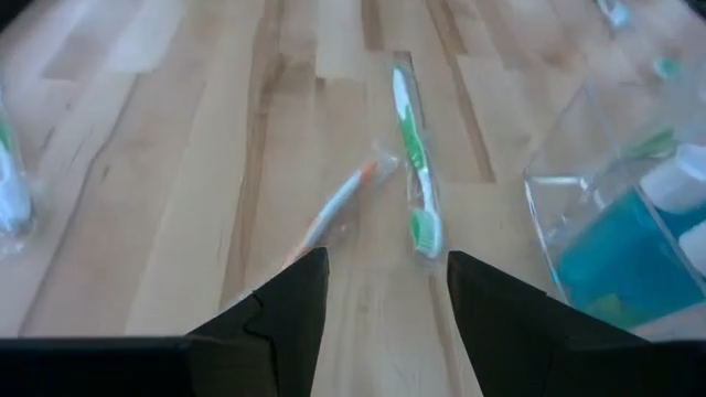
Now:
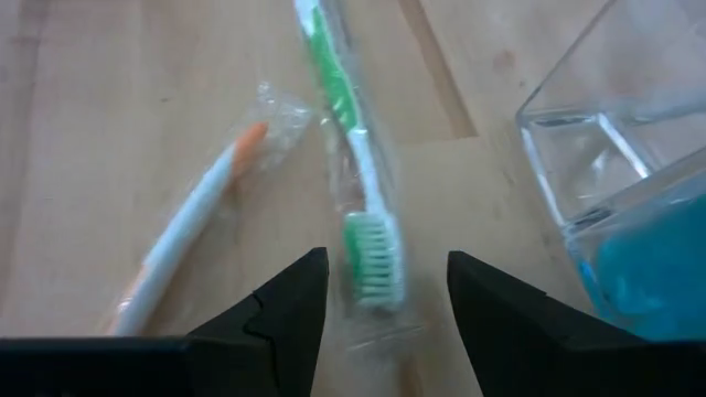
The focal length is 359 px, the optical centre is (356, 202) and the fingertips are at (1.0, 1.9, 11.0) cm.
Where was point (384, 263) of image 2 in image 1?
[430, 233]
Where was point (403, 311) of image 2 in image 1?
[436, 258]
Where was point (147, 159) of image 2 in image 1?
[317, 173]
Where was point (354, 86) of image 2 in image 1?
[424, 148]
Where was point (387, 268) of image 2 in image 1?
[432, 236]
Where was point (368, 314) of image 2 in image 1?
[418, 255]
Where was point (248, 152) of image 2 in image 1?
[367, 176]
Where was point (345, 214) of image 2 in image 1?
[413, 209]
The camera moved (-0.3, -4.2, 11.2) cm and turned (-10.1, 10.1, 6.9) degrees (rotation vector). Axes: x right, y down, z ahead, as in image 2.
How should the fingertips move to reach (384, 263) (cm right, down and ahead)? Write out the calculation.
In image 1: (430, 233)
Lens distortion: small
With the camera's turn undone = (430, 233) rotated by (10.1, -10.1, -6.9) degrees = (365, 164)
Parallax in y = 164 - 263 = -99 px
Pixels from centre = 164 - 202 = -38 px
Depth = (focal length * move down - pixels from centre * move ahead) / parallax = (359 * (-4.2) - (-38) * 11.2) / (-99) = (-1507.8 - (-425.6)) / (-99) = -1082.2 / (-99) = 10.9 cm
Right of the camera = (x - centre x) * depth / focal length = (384 - 356) * 10.9 / 359 = 0.9 cm
Down from the camera = (y - centre y) * depth / focal length = (263 - 202) * 10.9 / 359 = 1.9 cm
From the fingertips = (right, down, depth) - fingertips = (0.9, 1.9, 10.9) - (1.0, 1.9, 11.0) = (-0.1, 0.0, -0.1) cm
Would the fingertips close on that exact spot? yes
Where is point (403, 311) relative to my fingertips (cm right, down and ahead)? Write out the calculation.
In image 1: (436, 258)
Lens distortion: small
With the camera's turn undone = (436, 258) rotated by (10.1, -10.1, -6.9) degrees = (373, 188)
Parallax in y = 188 - 311 = -123 px
Pixels from centre = 188 - 202 = -14 px
Depth = (focal length * move down - pixels from centre * move ahead) / parallax = (359 * (-4.2) - (-14) * 11.2) / (-123) = (-1507.8 - (-156.8)) / (-123) = -1351 / (-123) = 11.0 cm
Right of the camera = (x - centre x) * depth / focal length = (403 - 356) * 11.0 / 359 = 1.4 cm
Down from the camera = (y - centre y) * depth / focal length = (311 - 202) * 11.0 / 359 = 3.3 cm
From the fingertips = (right, down, depth) - fingertips = (1.4, 3.3, 11.0) - (1.0, 1.9, 11.0) = (0.4, 1.4, 0.0) cm
Would the fingertips close on that exact spot? maybe
